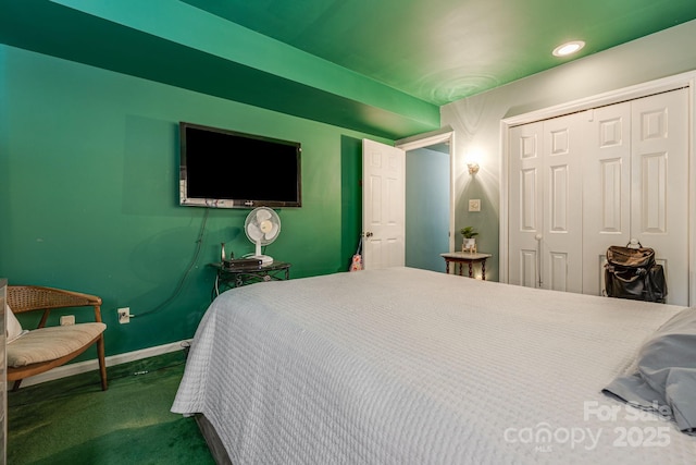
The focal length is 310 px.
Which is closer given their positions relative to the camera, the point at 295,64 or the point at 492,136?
the point at 295,64

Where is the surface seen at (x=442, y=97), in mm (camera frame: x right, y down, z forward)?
(1088, -1560, 3611)

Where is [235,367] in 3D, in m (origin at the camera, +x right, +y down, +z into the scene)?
(-0.47, 0.56, 1.30)

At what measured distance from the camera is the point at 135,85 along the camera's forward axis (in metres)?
2.51

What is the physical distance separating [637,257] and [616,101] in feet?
4.31

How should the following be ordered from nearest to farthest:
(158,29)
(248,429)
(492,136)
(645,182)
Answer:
(248,429) → (158,29) → (645,182) → (492,136)

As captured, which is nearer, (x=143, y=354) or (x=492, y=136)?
(x=143, y=354)

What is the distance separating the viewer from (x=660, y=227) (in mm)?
2445

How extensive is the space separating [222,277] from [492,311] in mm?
2379

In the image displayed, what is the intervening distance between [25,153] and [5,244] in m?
0.63

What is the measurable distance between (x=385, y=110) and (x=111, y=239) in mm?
2731

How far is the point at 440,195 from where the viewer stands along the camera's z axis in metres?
5.49

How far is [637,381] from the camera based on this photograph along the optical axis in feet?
2.24

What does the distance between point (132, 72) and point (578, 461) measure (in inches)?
128

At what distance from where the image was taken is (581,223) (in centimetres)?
284

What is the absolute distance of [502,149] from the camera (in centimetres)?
331

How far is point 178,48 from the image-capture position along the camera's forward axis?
209 centimetres

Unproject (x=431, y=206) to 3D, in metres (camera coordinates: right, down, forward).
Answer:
(1.41, -0.44, 5.29)

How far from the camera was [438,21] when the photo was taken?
2.25m

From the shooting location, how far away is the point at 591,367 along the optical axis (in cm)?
79

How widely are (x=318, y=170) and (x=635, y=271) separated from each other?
300 cm

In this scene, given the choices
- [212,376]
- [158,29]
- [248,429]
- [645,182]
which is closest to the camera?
[248,429]

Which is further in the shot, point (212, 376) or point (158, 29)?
point (158, 29)
